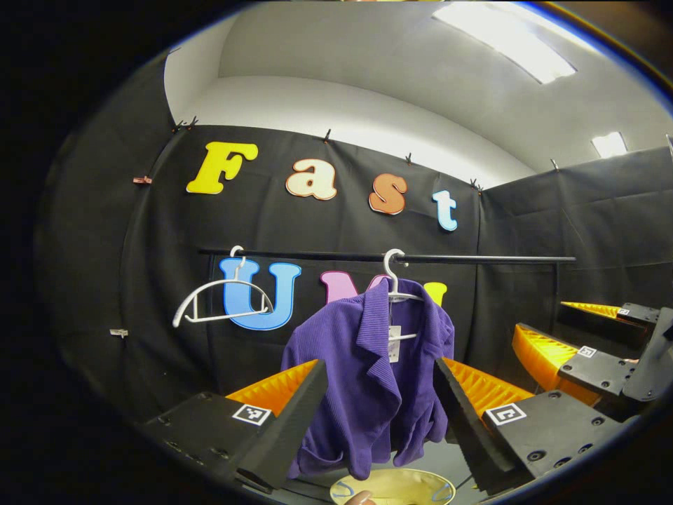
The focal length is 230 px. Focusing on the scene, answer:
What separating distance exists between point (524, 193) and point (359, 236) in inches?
38.34

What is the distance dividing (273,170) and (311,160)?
200 mm

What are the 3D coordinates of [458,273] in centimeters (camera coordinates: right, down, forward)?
(64.7, 12.5, 106.0)

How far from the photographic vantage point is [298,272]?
87.7cm

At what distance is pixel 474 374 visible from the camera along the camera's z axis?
9.4 centimetres

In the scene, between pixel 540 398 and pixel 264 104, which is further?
pixel 264 104

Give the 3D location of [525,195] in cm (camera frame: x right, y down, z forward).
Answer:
(101.2, -37.9, 86.9)

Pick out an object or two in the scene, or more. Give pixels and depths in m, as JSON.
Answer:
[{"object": "purple ribbed knit jacket", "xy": [371, 379], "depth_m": 0.319}]

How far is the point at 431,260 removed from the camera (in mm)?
391

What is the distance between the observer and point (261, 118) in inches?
48.82

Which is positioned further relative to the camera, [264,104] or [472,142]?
[472,142]

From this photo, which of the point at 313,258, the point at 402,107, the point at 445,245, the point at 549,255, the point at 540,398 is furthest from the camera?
the point at 402,107

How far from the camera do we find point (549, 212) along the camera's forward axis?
0.731 meters

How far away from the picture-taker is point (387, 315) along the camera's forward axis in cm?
34.6

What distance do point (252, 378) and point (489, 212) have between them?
1.549 meters

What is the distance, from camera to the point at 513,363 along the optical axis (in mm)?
744

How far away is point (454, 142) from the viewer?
5.511ft

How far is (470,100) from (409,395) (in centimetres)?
260.2
